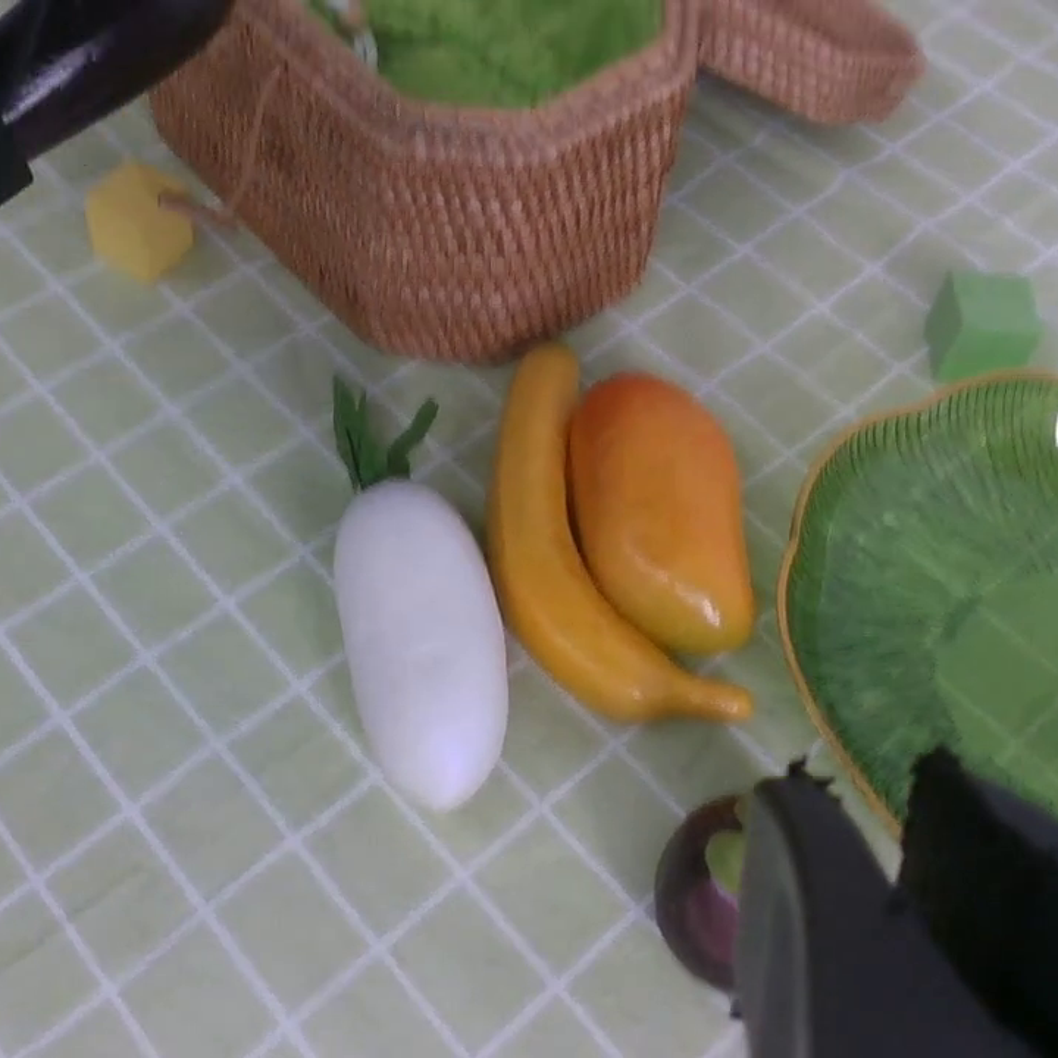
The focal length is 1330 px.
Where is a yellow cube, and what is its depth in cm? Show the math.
Position in the image: (134, 222)
Endpoints: (104, 180), (178, 263)
Apparent size = √((178 - 104)² + (263 - 180)²) = 111 px
Real size ≈ 5.1 cm
Distance from the camera = focal length × real size / apparent size = 1330 × 5.1 / 111 = 61.1 cm
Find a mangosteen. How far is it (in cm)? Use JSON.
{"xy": [692, 895], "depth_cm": 43.2}
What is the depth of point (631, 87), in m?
0.506
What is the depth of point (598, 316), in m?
0.639
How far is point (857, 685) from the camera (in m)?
0.522
